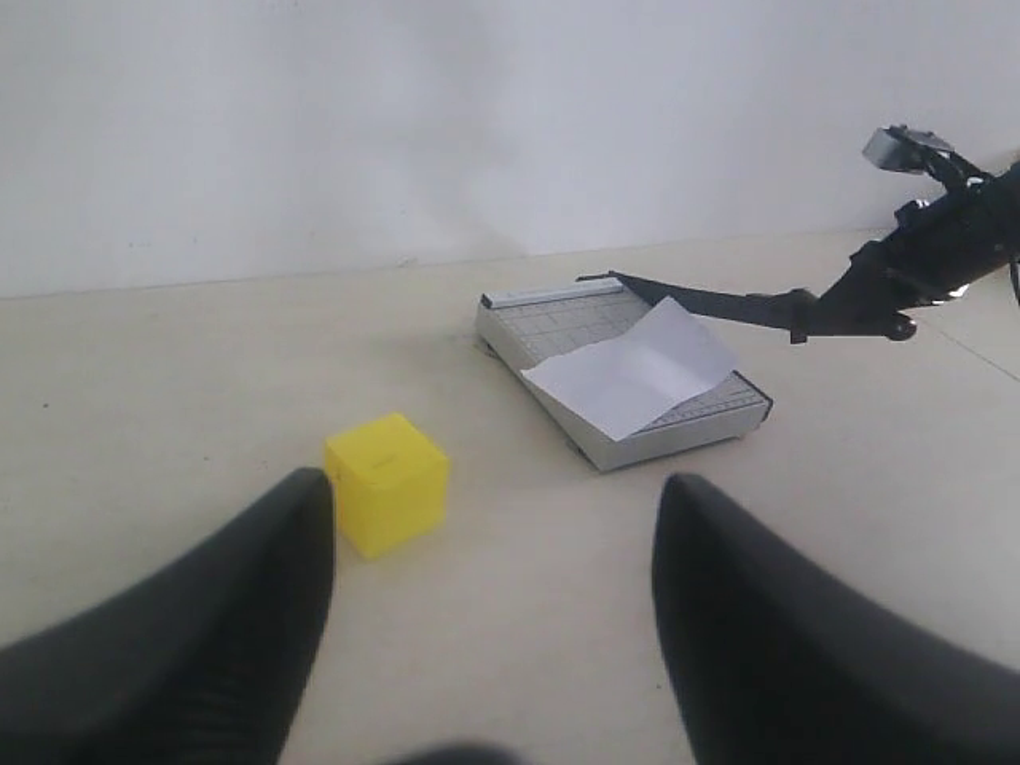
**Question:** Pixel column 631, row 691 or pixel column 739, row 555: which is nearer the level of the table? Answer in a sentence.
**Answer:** It's pixel column 631, row 691.

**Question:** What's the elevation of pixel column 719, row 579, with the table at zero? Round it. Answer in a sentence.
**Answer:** It's 33 centimetres up.

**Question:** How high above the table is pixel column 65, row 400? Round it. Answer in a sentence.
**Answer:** It's 0 centimetres up.

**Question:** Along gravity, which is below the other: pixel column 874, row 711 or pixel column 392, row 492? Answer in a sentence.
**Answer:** Pixel column 392, row 492 is lower.

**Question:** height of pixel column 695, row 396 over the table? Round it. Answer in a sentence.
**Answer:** It's 4 centimetres up.

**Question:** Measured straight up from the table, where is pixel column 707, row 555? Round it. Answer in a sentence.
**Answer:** Its height is 33 centimetres.

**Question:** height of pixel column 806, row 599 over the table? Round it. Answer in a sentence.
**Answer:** It's 34 centimetres up.

